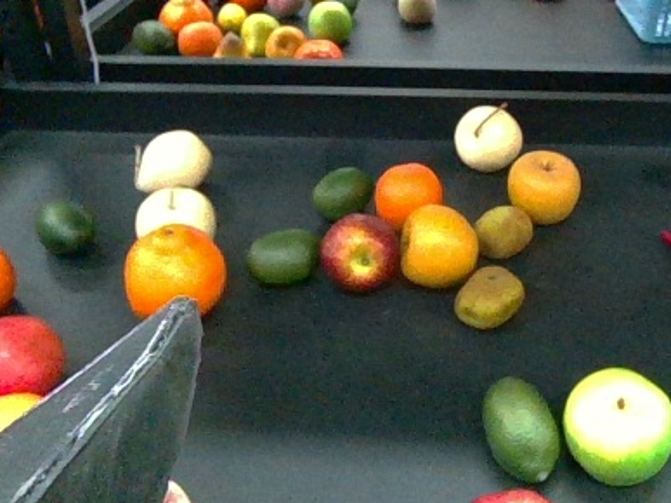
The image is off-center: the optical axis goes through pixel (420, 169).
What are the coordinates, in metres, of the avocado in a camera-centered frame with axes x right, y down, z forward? (0.077, 0.196, 0.524)
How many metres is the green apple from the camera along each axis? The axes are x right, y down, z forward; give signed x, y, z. (0.147, 0.190, 0.507)
